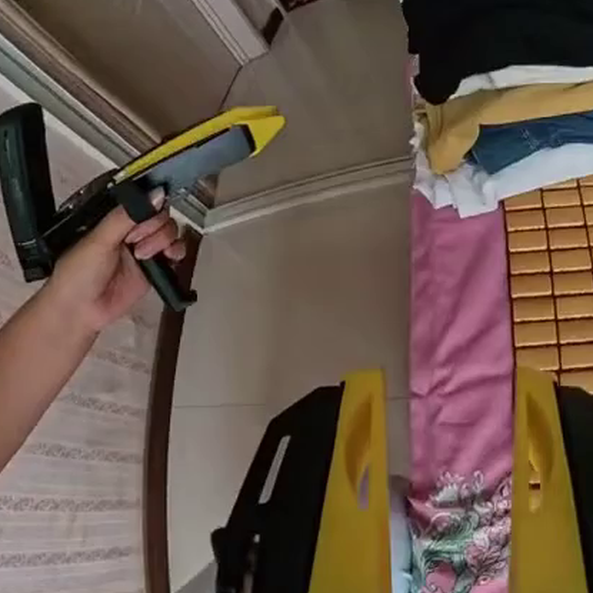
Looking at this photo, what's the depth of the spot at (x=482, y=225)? Looks like 0.400 meters.
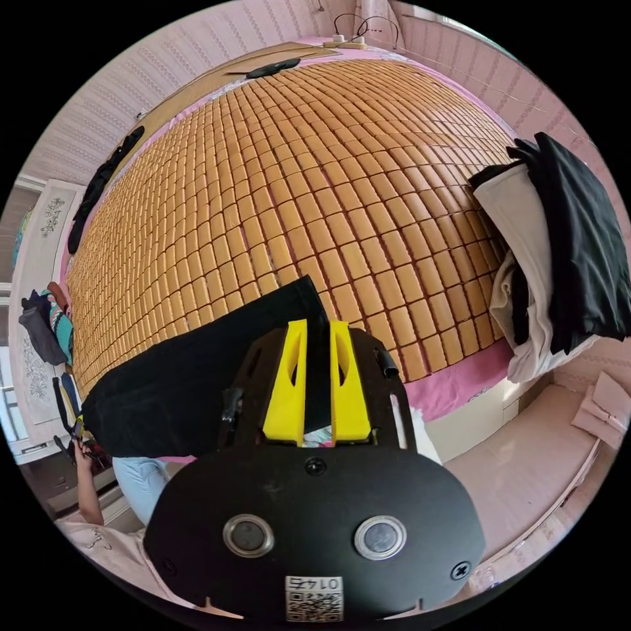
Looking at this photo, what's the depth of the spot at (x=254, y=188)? Looks like 0.184 meters.
